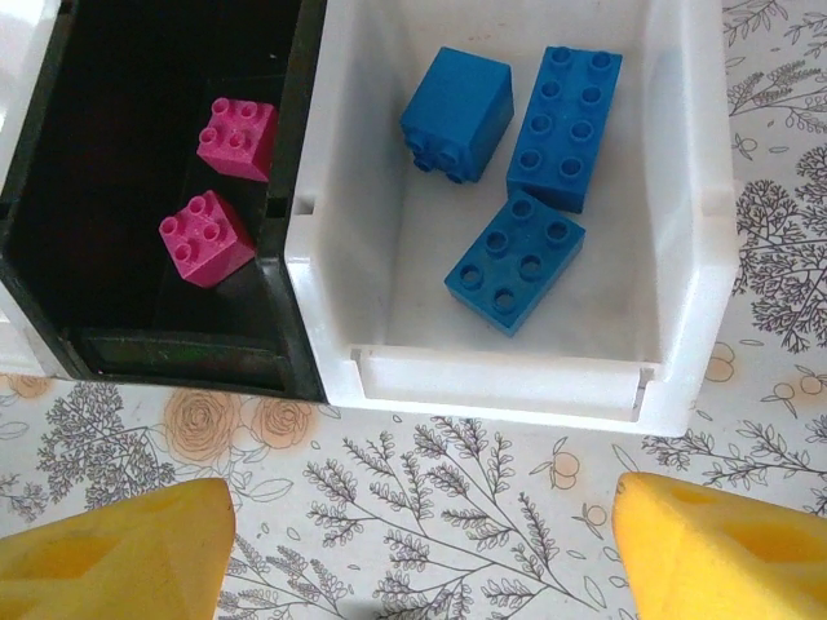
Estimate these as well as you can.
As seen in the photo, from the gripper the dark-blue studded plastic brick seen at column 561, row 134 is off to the right.
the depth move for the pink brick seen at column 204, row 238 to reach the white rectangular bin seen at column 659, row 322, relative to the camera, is closer
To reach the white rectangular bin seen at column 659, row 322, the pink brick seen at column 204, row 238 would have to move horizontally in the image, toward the right.
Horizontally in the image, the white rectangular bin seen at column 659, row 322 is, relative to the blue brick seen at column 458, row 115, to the right.
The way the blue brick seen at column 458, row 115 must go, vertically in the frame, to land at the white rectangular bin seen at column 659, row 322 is down.
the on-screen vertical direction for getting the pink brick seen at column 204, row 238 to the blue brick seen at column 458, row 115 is up
